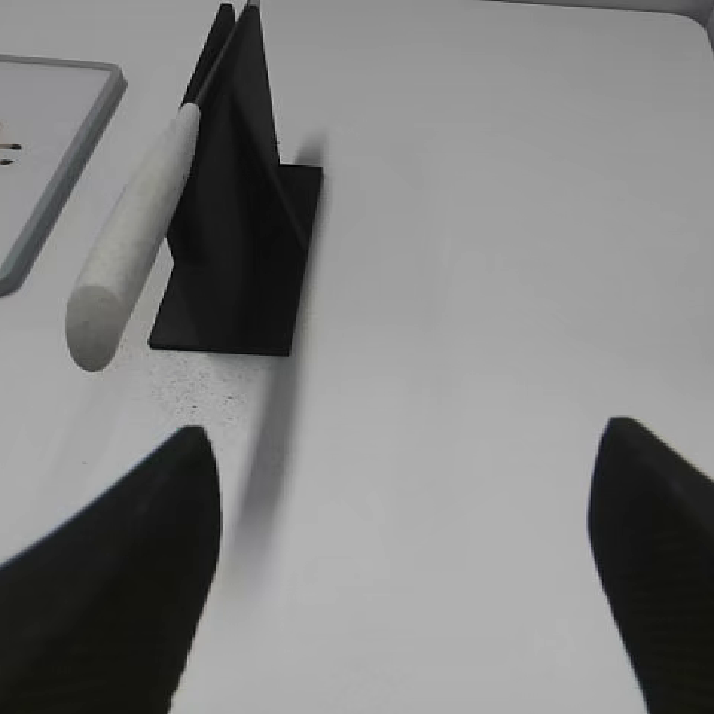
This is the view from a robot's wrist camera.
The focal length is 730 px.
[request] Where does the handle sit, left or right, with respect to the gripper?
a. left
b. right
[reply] a
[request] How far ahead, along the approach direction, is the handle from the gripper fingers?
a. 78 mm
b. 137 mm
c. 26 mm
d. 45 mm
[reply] b
